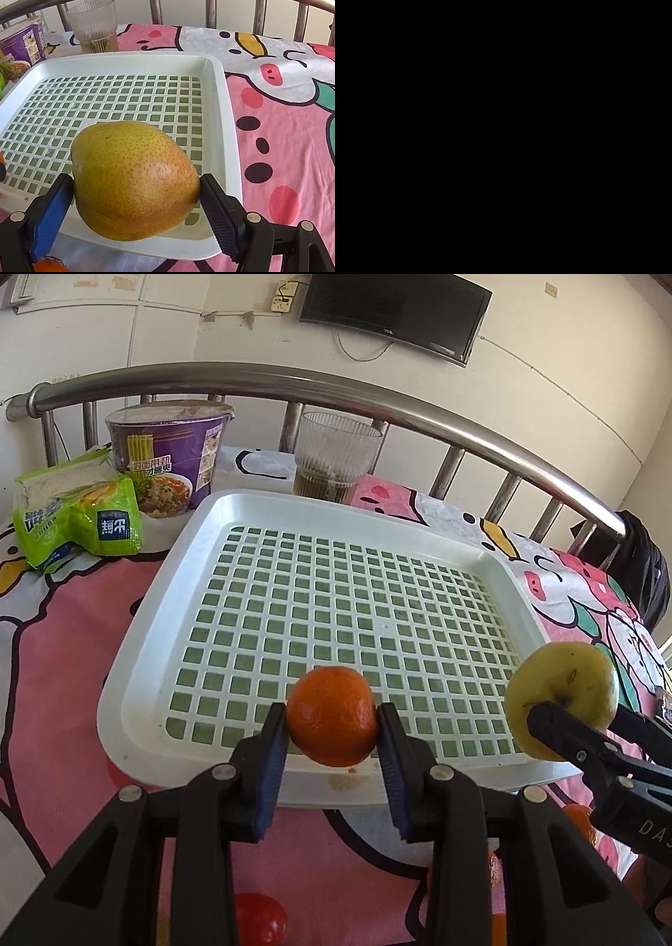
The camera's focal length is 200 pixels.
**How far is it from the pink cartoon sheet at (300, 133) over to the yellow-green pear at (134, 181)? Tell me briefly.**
Just about 23.2 centimeters.

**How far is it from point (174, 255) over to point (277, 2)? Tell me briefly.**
Just about 166.6 centimeters.

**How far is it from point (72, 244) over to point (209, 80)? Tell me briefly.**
Just about 24.0 centimeters.

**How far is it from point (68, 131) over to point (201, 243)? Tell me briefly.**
Just about 18.9 centimeters.

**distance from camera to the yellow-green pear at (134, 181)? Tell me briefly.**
8.5 centimeters from the camera.

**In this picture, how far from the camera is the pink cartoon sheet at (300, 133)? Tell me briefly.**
I'd say 22.1 centimeters.

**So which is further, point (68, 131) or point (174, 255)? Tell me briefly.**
Point (68, 131).

